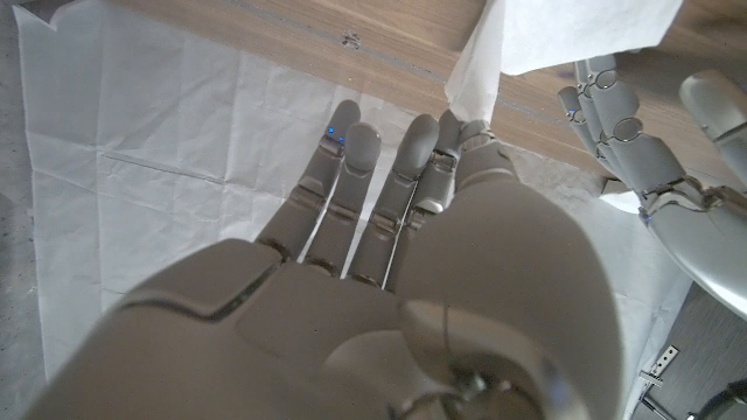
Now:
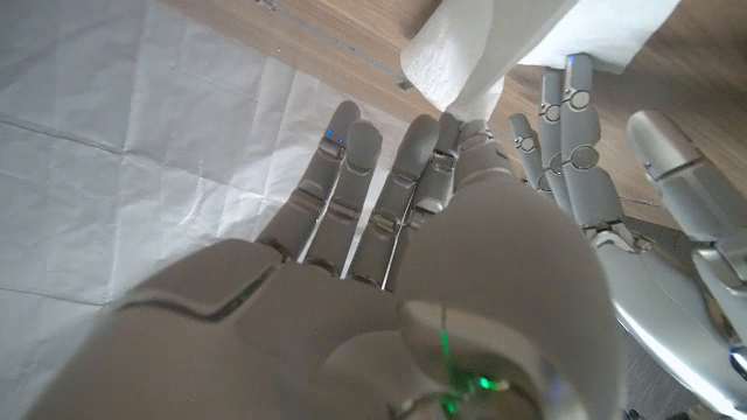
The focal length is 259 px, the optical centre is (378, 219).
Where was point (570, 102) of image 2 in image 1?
moved
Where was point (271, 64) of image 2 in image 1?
[340, 92]
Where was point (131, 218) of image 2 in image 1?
[230, 237]
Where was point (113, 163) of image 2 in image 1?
[217, 192]
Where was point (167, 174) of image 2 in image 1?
[257, 198]
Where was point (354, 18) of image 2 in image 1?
[438, 46]
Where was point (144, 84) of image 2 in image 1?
[239, 123]
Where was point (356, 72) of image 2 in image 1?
[425, 90]
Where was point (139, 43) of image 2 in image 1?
[235, 90]
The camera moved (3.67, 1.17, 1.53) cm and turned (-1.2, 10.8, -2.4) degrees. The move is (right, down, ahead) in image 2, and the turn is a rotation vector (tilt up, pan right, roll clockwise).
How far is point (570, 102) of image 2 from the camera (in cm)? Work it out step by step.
In image 1: it moved, so can't triangulate
Depth by eye ≈ 15.5 cm
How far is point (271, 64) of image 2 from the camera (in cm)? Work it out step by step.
In image 1: (340, 92)
Lens distortion: small, but non-square pixels can throw off triangulation
Depth by eye ≈ 50.5 cm
